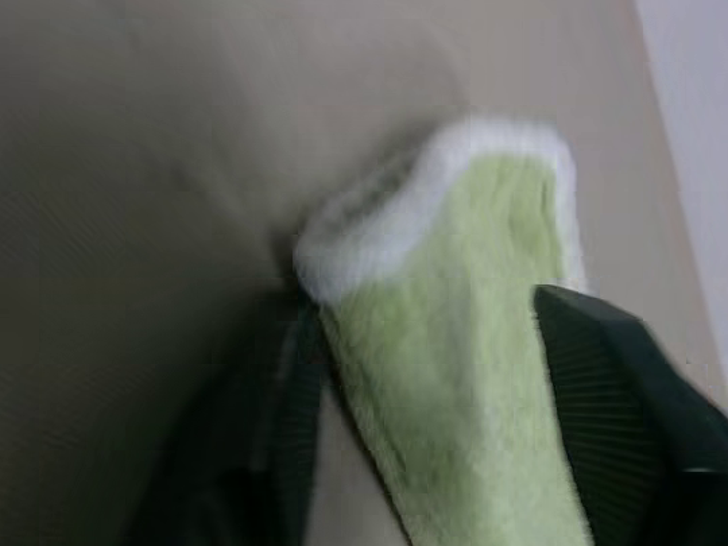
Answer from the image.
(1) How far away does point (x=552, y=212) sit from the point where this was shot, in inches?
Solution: I'd say 6.3 inches.
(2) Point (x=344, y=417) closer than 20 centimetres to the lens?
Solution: yes
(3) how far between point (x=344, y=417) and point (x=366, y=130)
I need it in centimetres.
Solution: About 5.9 centimetres.
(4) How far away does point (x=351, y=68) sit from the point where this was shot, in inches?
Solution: Roughly 4.5 inches from the viewpoint.
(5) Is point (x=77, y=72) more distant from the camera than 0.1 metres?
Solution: no
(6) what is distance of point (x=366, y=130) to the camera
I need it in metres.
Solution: The camera is 0.112 metres from point (x=366, y=130).
